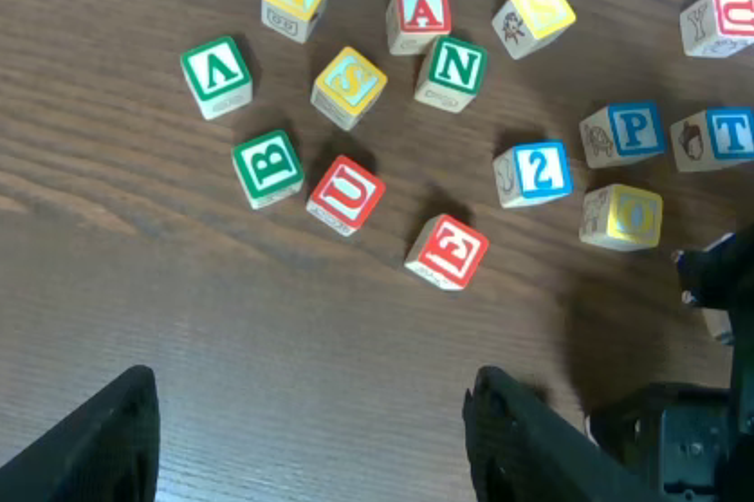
The vertical direction in the picture that takes the red-edged block at column 349, row 192 to the yellow-topped cube at column 349, row 83 is up.
Carrying the yellow-topped cube at column 349, row 83 to the yellow-faced cube at column 621, row 208 means a horizontal move to the right in the frame.
For the yellow-faced cube at column 621, row 208 to get to the red-edged block at column 349, row 192, it must be dragged across the image to the left.
The yellow-faced cube at column 621, row 208 is the target; the vertical direction the yellow-topped cube at column 349, row 83 needs to travel in the image is down.
